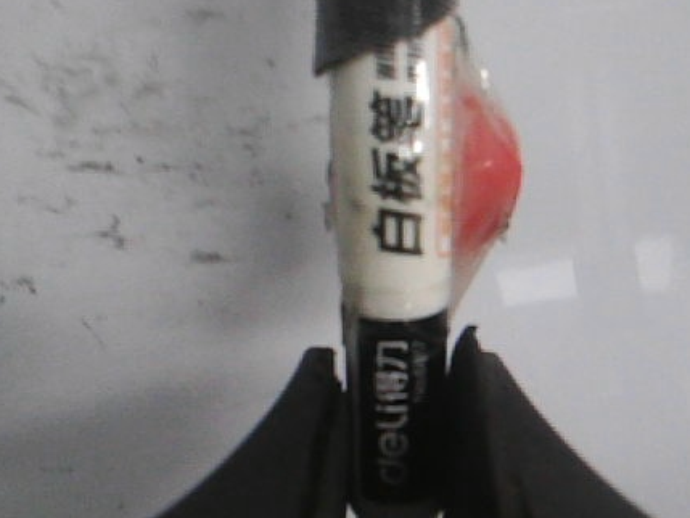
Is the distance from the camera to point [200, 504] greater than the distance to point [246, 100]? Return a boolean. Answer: False
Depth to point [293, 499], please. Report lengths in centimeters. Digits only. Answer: 7.9
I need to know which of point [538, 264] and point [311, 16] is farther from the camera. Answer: point [538, 264]
